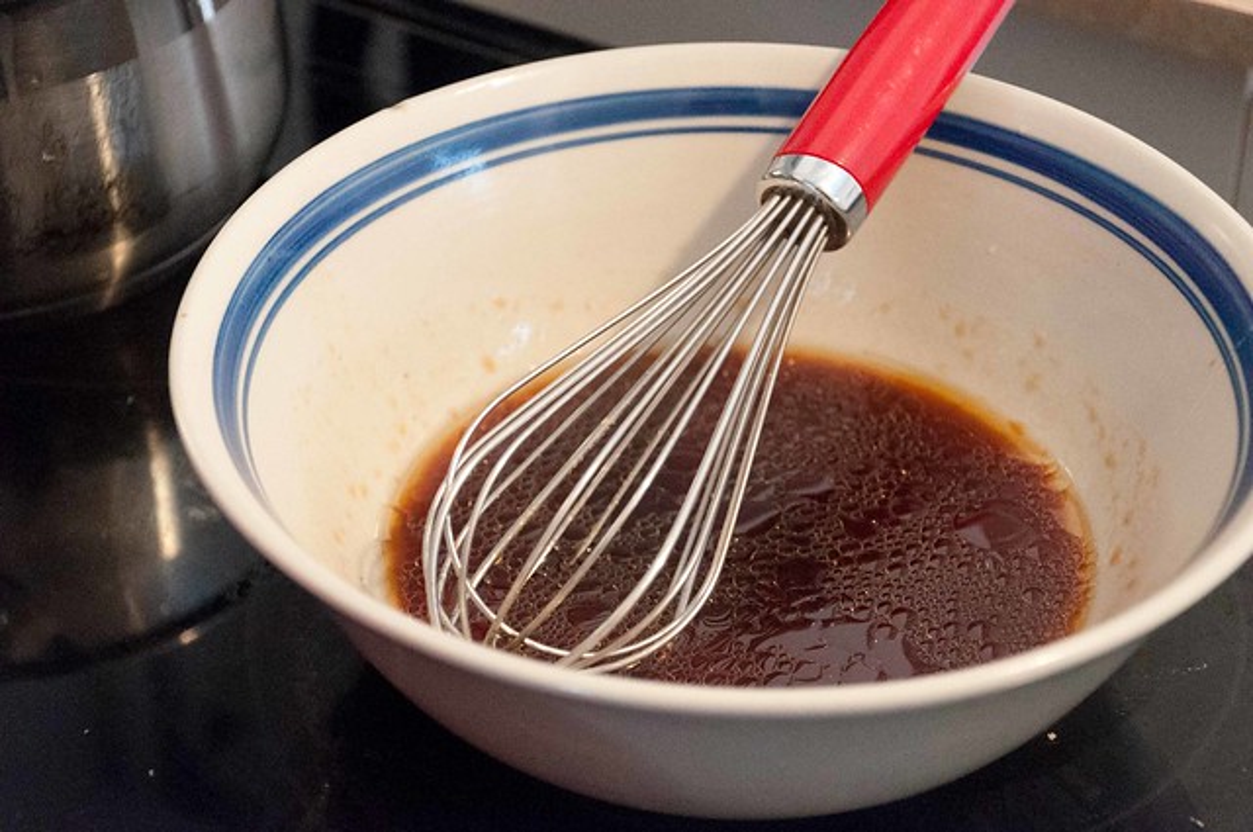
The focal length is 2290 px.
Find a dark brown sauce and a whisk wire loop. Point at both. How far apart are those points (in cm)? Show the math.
Dark brown sauce: pixel (852, 543), depth ≈ 56.1 cm
Whisk wire loop: pixel (625, 449), depth ≈ 59.5 cm
Gap in the image plane ≈ 6.0 cm
Depth gap = 59.5 − 56.1 = 3.4 cm
Total distance = √(gap in the image plane² + depth gap²) = √(6.0² + 3.4²) = 6.9 cm
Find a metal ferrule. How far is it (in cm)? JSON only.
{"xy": [819, 192], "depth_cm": 54.9}
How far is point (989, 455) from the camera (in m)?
0.590
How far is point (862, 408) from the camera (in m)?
0.609
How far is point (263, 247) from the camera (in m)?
0.531
